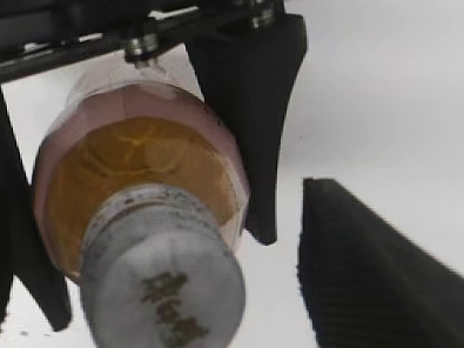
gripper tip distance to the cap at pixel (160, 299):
2.3 cm
